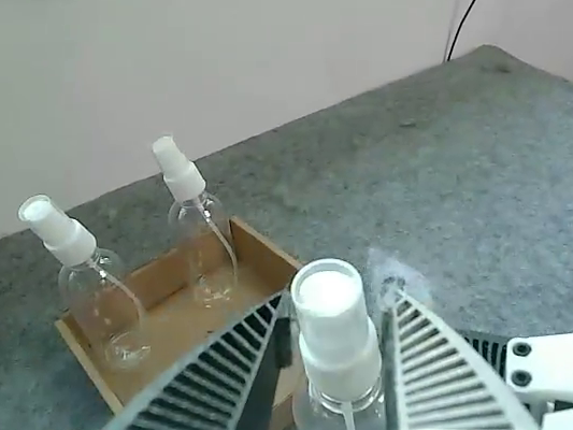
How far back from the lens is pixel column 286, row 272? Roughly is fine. 0.37 m
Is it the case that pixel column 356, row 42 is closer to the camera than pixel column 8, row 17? nope
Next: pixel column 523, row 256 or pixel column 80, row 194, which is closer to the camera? pixel column 523, row 256
